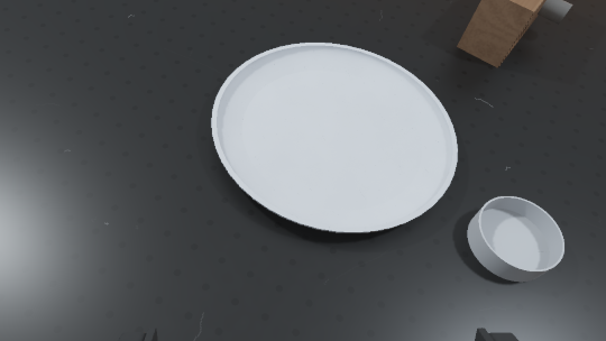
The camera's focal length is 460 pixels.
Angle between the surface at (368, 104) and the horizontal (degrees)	0
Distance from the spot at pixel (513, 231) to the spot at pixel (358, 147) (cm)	11
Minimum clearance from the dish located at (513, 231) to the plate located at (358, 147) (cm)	2
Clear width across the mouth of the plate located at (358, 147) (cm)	16
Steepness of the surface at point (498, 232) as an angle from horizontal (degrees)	0
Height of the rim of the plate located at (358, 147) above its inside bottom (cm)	1
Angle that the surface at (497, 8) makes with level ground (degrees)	90
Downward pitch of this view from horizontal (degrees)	53
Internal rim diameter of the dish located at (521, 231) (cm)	5
